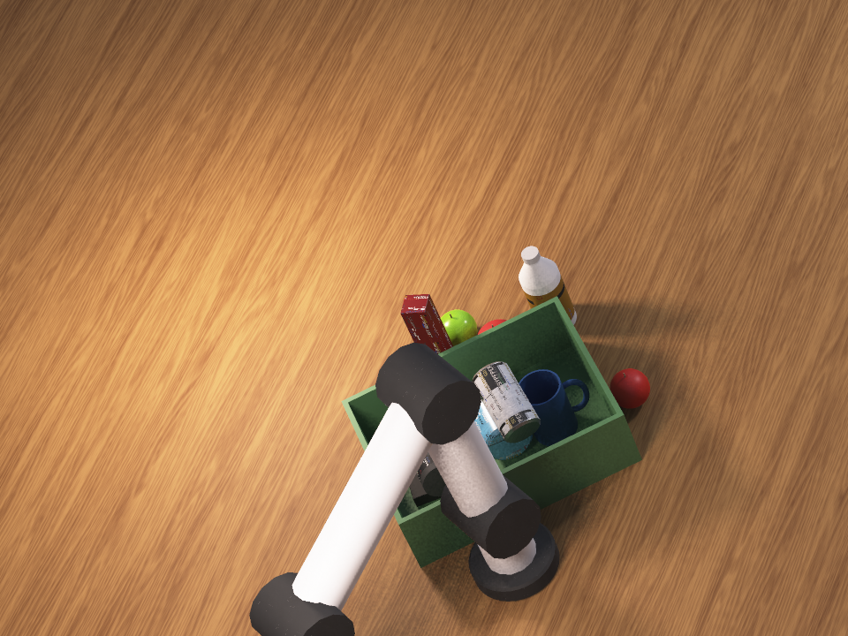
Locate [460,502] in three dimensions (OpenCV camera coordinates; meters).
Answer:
(0.056, 0.284, 4.513)

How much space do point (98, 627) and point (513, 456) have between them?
29.47 inches

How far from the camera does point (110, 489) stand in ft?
16.63

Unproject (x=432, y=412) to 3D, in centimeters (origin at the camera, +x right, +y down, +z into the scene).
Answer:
(1.2, 13.9, 429.9)

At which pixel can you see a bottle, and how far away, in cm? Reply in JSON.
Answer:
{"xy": [543, 281], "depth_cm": 489.8}

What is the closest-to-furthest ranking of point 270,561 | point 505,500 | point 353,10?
point 505,500
point 270,561
point 353,10

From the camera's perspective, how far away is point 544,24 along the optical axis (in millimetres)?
5507

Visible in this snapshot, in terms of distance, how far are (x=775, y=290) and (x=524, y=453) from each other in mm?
507

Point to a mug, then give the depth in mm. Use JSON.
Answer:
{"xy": [552, 405], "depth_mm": 4757}

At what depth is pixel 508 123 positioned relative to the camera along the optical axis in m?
5.36

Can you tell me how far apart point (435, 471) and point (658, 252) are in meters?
0.60

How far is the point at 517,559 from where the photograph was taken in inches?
181.82

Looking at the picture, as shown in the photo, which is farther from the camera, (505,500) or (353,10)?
(353,10)

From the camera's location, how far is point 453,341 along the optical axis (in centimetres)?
499.5

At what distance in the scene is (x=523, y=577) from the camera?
4.63m

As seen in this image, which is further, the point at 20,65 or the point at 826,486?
the point at 20,65

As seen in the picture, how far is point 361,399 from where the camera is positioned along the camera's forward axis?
4.88 meters

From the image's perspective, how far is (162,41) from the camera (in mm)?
5811

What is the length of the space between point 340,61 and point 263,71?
0.520ft
